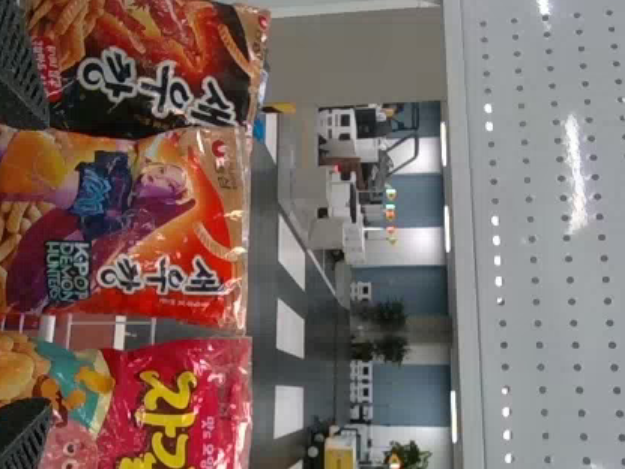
Measure how far the surface at 529,245 and the surface at 519,42 are from each other. Use m.
about 0.176 meters
Work out how far the surface at 5,376 is from the surface at 567,361. Use m.
about 0.385 meters
Looking at this photo, what's the depth of the surface at 110,145 in m?
about 0.448 meters
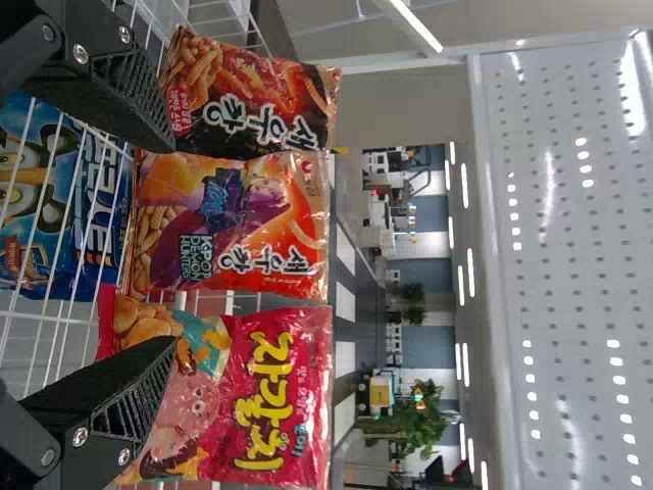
Measure how far the leafy plant at 417,418 and the surface at 548,426 are from each other. Use m.
about 7.055 meters
Work out how far the surface at 238,93 is from the surface at 626,249. Use m.
about 0.426 meters
Looking at this photo, what's the depth of the leafy plant at 417,418 in m?
about 6.716 meters
